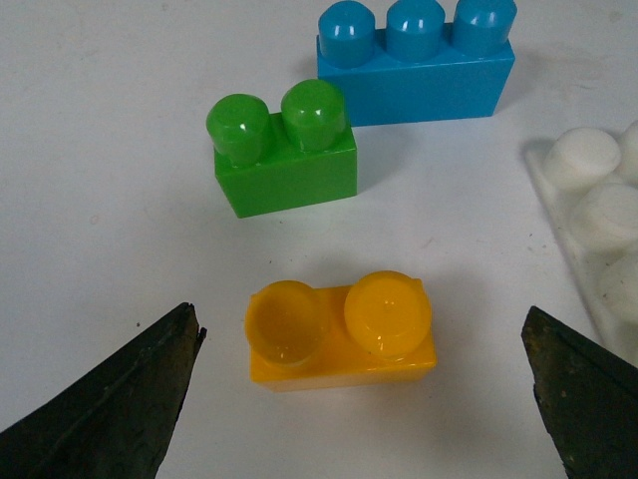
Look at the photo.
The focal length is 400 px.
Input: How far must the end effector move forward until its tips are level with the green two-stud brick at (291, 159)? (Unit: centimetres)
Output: Around 8.7 centimetres
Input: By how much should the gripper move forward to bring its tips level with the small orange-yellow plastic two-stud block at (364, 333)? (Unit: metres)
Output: Around 0.010 metres
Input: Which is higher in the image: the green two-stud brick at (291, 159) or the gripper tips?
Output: The green two-stud brick at (291, 159)
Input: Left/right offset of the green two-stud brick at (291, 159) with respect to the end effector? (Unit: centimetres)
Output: Left by 2.1 centimetres
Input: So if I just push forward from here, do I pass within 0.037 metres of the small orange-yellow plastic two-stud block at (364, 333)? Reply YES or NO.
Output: YES
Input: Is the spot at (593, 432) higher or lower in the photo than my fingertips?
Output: Lower
